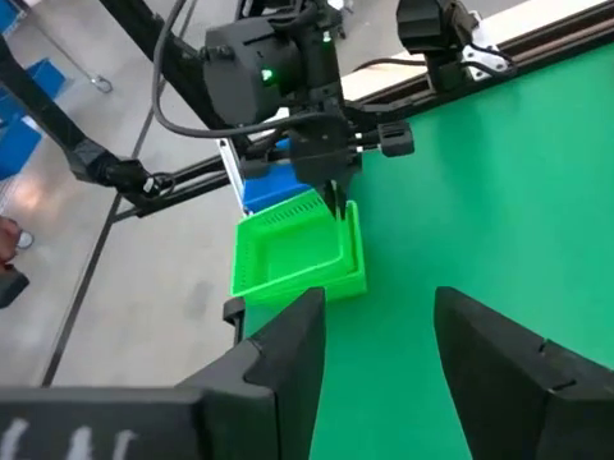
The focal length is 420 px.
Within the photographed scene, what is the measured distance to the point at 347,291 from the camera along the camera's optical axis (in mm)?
523

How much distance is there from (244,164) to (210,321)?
1.472 metres

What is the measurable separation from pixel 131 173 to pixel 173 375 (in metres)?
1.204

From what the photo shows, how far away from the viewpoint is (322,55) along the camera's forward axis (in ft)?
1.214

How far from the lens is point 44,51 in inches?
158.83

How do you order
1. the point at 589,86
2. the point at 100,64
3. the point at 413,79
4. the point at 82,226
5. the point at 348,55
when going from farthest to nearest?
the point at 100,64 → the point at 82,226 → the point at 348,55 → the point at 413,79 → the point at 589,86

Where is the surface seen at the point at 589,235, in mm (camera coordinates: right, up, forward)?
(314, -7, 435)

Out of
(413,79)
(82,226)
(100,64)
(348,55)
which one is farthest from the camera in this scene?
(100,64)

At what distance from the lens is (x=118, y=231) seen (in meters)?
2.625

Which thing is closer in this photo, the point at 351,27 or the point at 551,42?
the point at 551,42

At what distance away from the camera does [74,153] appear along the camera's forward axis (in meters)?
0.730

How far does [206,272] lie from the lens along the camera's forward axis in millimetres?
2015

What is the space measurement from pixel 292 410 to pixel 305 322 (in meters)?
0.019

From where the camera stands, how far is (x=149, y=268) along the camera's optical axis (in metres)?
2.247

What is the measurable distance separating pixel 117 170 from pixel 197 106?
8.62 inches

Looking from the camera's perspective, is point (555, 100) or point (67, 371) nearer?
point (555, 100)

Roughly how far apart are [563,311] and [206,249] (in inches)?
73.75

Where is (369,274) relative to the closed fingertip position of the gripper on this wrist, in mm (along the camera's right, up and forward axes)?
(63, -39, 431)

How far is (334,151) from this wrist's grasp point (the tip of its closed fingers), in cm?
30.6

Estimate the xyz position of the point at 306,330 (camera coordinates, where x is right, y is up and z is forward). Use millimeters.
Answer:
(0, -19, 78)

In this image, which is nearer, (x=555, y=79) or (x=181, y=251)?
(x=555, y=79)

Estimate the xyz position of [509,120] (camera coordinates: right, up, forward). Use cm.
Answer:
(29.0, 15.6, 57.0)

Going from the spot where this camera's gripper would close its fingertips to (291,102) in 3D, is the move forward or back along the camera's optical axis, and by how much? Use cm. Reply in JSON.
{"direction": "forward", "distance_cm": 26.8}

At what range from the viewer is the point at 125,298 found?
2196 millimetres

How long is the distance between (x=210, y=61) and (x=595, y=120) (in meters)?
0.477

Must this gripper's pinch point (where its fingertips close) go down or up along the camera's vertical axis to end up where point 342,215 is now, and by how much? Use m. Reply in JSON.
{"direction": "up", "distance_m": 0.037}

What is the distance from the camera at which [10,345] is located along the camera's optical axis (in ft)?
7.947
